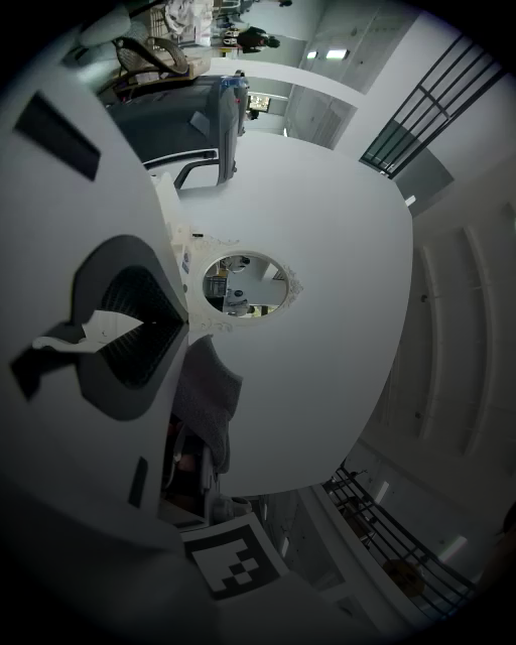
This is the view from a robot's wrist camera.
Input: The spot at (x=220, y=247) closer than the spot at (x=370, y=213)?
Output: Yes.
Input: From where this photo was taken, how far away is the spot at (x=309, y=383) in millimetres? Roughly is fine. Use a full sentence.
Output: Judging by eye, the spot at (x=309, y=383) is 970 mm from the camera.
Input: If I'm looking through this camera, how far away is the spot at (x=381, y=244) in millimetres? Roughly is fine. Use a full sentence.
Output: The camera sees the spot at (x=381, y=244) at a depth of 1242 mm.
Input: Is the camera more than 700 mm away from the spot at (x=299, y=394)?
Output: Yes.
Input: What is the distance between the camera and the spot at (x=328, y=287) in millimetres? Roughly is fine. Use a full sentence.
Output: The camera's distance to the spot at (x=328, y=287) comes out to 1054 mm.
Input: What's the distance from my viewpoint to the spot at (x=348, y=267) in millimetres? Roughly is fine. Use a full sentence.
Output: Judging by eye, the spot at (x=348, y=267) is 1114 mm from the camera.
